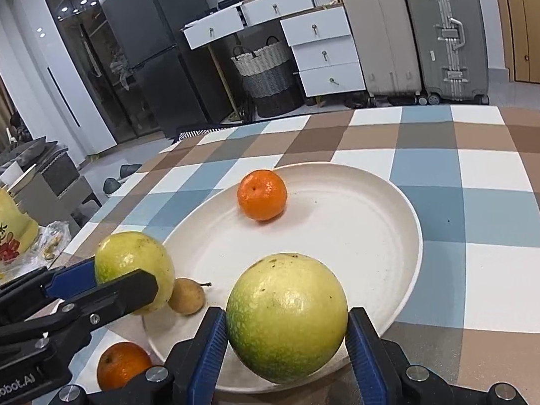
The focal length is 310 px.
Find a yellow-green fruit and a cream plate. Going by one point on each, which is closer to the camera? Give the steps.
Yellow-green fruit: pixel (286, 306), depth ≈ 11.1 cm
Cream plate: pixel (347, 218), depth ≈ 26.8 cm
Comparison: 11.1 < 26.8
Closer: yellow-green fruit
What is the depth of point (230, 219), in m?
0.316
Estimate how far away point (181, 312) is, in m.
0.230
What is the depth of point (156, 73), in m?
2.051
